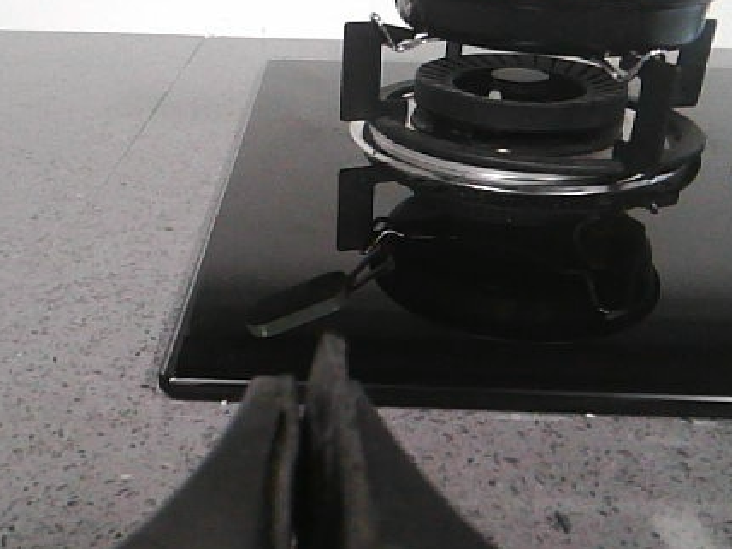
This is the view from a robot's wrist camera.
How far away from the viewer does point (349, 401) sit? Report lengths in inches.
about 4.4in
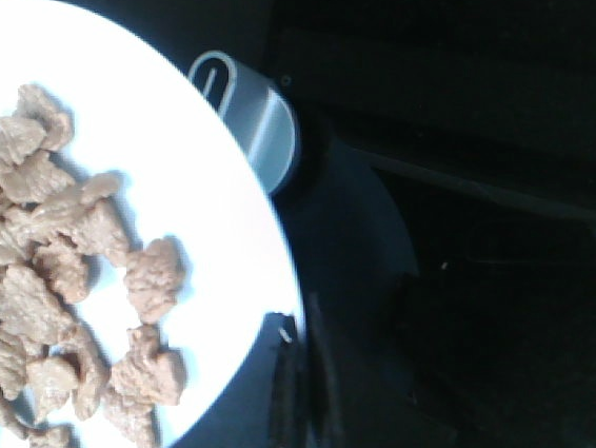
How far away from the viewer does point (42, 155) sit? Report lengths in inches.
about 6.2in
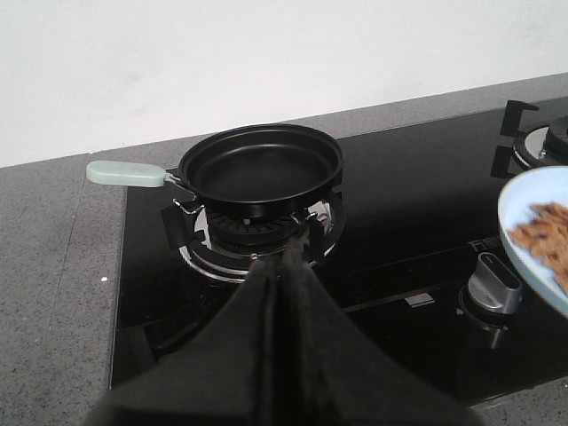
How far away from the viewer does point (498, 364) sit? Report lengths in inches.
about 12.9in
